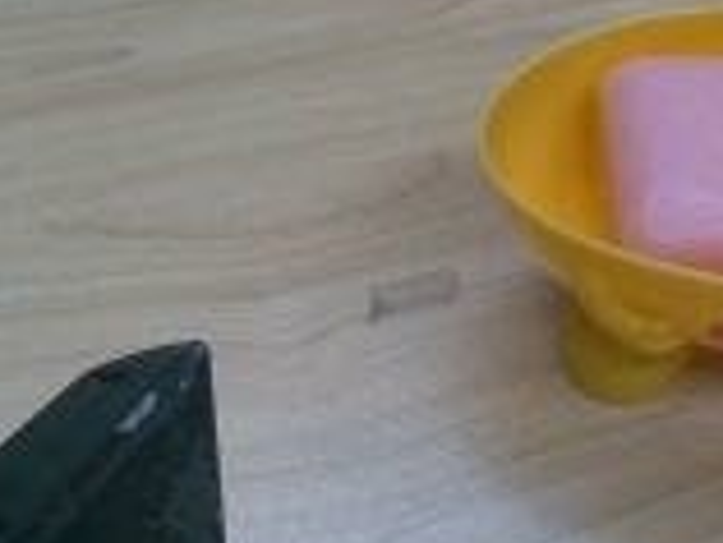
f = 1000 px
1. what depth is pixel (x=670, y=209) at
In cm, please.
17.5 centimetres.
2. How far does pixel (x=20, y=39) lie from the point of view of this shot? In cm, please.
Maybe 29.0 centimetres.
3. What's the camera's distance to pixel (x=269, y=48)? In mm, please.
Depth: 285 millimetres.
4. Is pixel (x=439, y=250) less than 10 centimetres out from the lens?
No.
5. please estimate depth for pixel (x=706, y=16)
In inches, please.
It's roughly 8.1 inches from the lens.
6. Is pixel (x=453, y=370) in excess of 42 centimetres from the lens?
No.
